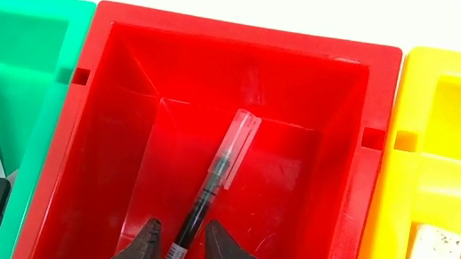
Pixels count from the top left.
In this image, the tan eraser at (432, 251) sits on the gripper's right.
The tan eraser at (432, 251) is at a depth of 16 cm.
